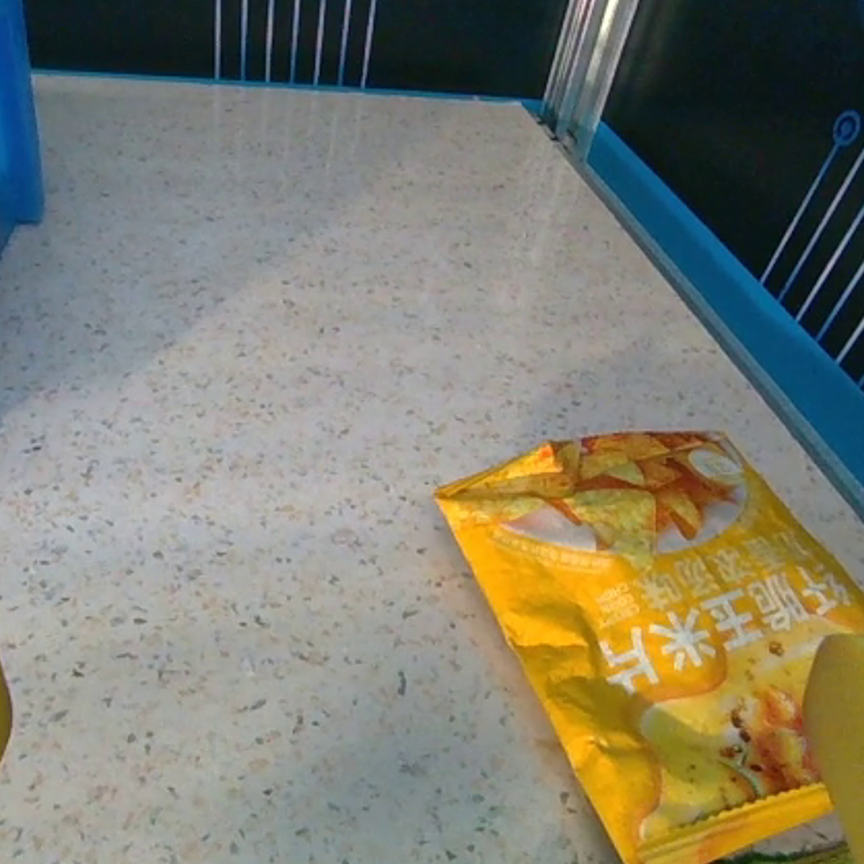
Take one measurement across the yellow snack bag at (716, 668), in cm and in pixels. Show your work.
Actual size ≈ 13.7 cm
Endpoints: (597, 437), (796, 824)
Size in pixels = √((796 − 597)² + (824 − 437)²) = 435 px
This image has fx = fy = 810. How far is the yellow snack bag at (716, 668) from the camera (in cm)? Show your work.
Depth = focal length × actual size ÷ size in pixels = 810 × 13.7 ÷ 435 = 25.5 cm
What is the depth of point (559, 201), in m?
0.50
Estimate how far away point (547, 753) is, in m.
0.23
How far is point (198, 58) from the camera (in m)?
0.58
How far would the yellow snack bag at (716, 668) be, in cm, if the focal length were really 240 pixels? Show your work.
Depth = focal length × actual size ÷ size in pixels = 240 × 13.7 ÷ 435 = 7.6 cm
